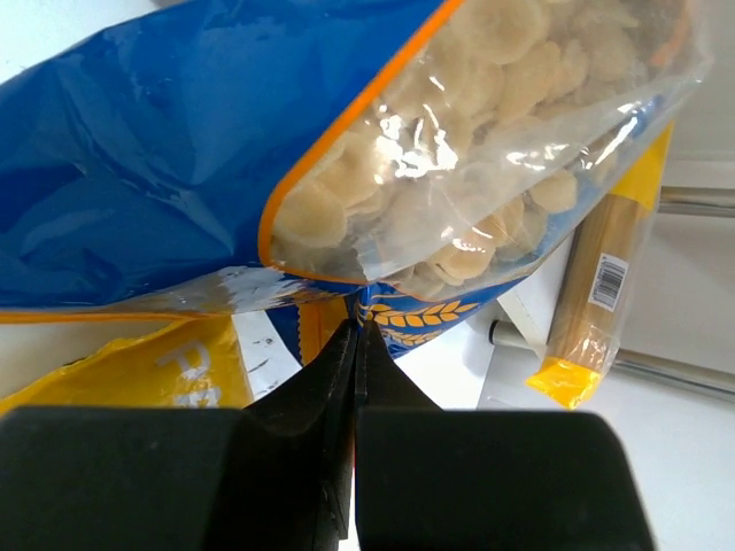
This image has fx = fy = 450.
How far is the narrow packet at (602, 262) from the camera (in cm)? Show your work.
Physical size ≈ 4.7 cm
Edge pixels: (573, 252), (634, 273)
Size in the image = sqrt((634 - 573)^2 + (273 - 252)^2) = 65 px
Distance from the camera = focal length * physical size / size in the image = 450 * 4.7 / 65 = 32.5 cm
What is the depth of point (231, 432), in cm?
3.3
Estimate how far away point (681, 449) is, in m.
0.365
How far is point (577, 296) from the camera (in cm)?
32.8
